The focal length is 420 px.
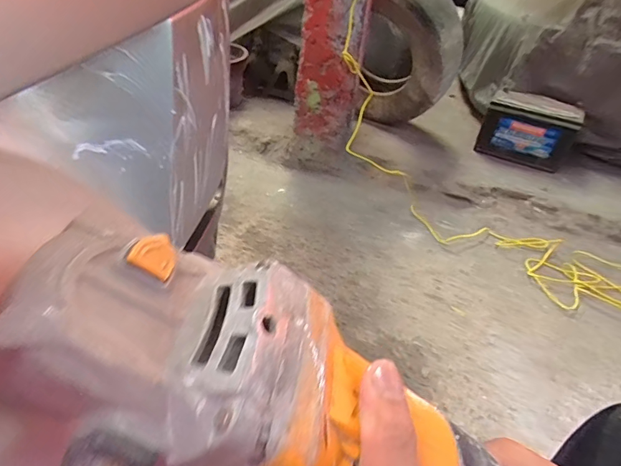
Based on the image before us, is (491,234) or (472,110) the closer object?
(491,234)

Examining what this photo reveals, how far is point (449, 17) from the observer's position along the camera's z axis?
128.9 centimetres

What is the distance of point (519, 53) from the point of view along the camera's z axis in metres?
1.457

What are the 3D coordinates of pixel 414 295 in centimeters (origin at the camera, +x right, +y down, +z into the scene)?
(27.7, 16.9, 115.7)

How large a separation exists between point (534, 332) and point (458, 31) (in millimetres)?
911

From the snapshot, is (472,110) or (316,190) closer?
(316,190)

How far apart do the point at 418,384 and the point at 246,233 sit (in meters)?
0.650

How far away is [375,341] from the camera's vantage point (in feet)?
3.418

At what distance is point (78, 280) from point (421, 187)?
1.405m

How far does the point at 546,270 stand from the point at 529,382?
1.297ft

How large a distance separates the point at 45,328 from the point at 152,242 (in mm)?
50

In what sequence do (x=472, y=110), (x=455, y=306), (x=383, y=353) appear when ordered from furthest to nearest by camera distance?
1. (x=472, y=110)
2. (x=455, y=306)
3. (x=383, y=353)

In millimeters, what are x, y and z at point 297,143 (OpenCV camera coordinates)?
(-50, -322, 1515)

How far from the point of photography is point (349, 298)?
1.146 meters

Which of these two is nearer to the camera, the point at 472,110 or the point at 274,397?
the point at 274,397

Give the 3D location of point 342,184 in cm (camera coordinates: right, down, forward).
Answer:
(11.3, -17.5, 151.5)

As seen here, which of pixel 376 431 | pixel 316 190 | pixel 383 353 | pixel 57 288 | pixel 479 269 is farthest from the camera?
pixel 316 190

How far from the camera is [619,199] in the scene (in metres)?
1.426

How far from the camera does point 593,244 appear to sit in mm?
1315

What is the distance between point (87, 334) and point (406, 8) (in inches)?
57.34

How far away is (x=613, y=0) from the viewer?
1.228 m

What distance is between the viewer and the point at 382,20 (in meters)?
1.518

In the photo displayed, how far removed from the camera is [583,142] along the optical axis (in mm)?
1495
